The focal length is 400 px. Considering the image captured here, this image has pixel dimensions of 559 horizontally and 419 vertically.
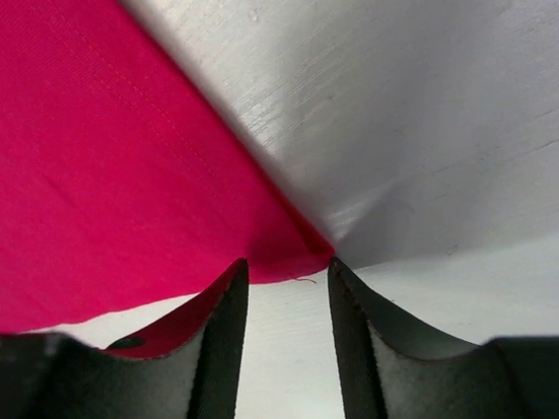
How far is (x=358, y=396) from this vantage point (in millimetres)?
92

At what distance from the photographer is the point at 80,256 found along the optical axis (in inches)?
7.66

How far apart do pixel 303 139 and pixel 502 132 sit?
0.050 m

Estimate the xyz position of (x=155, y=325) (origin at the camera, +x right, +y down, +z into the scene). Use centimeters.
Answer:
(-2.7, 2.5, 8.8)

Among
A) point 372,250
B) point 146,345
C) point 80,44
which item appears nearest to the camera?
point 146,345

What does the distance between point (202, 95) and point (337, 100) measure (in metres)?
0.037

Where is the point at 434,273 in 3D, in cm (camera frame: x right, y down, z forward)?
(5.3, 2.2, 13.5)

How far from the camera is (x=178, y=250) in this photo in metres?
0.167

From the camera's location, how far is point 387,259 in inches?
5.37

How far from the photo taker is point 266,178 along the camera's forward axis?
4.93 inches

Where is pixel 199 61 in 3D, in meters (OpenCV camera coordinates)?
(-0.020, -0.038, 0.103)

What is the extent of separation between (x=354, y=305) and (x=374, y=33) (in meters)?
0.064

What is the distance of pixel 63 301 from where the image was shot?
24.2cm

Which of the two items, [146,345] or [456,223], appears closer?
[146,345]

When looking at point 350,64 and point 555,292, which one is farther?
point 555,292

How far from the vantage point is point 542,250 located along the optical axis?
11.5cm

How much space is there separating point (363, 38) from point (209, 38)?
0.037 metres

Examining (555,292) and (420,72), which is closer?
(420,72)

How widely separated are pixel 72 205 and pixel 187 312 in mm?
97

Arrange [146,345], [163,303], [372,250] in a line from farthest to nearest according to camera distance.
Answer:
[163,303]
[372,250]
[146,345]

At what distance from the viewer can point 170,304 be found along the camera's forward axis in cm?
20.6

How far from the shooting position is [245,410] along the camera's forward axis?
30.3cm
